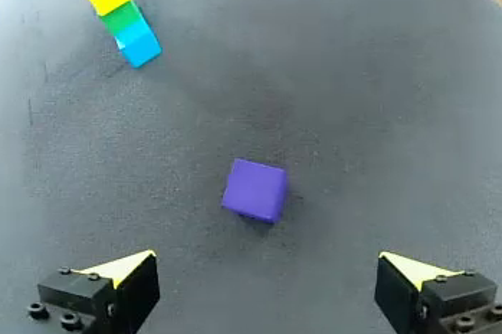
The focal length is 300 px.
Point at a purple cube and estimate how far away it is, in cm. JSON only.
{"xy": [255, 190], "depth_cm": 17.3}
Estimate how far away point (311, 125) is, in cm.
21.5
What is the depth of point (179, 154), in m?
0.219
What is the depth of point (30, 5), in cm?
34.4
